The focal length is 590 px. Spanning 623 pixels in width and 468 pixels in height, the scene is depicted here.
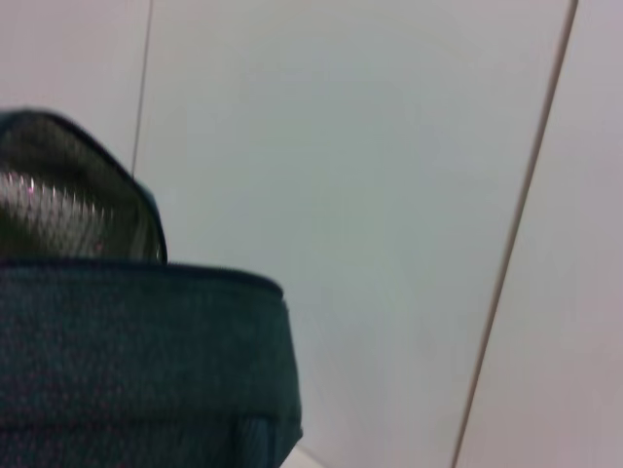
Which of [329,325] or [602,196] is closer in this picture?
[602,196]

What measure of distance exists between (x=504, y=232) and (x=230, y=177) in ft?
0.648

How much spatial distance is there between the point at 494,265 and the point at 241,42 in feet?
0.730

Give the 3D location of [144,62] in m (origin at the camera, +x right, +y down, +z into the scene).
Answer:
(-0.135, -0.135, 0.462)

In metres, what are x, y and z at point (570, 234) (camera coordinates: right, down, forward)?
(0.121, -0.001, 0.285)

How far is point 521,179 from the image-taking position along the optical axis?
0.974 feet

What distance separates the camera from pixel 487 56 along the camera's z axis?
0.300 meters

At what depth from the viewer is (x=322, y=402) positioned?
387mm

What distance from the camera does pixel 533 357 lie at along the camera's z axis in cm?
30.2

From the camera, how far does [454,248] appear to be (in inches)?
12.64

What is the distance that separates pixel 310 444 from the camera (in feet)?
1.305

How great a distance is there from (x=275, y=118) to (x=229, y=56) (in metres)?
0.060

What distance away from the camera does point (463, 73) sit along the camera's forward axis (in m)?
0.308

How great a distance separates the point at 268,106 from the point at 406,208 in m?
0.120

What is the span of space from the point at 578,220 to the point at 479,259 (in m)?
0.053

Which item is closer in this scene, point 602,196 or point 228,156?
point 602,196

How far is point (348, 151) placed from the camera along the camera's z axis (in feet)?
1.162

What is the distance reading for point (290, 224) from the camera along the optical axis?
387 mm

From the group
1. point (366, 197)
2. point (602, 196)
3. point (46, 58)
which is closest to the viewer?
point (602, 196)

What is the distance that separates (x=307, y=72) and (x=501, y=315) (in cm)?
18.5

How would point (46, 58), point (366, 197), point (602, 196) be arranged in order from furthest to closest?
point (46, 58) > point (366, 197) > point (602, 196)

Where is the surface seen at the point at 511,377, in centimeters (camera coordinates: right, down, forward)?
(10.1, 7.4, 31.0)

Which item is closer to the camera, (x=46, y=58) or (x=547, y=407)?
(x=547, y=407)
